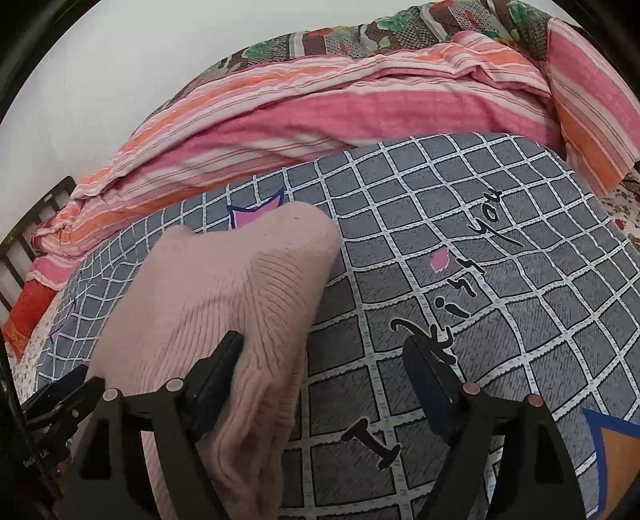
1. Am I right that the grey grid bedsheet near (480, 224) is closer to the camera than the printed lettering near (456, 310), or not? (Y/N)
N
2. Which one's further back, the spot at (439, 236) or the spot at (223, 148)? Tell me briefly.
The spot at (223, 148), by depth.
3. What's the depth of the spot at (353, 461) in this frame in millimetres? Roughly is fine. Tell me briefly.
Roughly 88 mm from the viewpoint.
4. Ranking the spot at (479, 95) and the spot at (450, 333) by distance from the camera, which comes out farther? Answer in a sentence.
It would be the spot at (479, 95).
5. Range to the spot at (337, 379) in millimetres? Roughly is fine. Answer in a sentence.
It's about 126 mm away.
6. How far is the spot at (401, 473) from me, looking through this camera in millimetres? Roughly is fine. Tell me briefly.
78 mm or so.
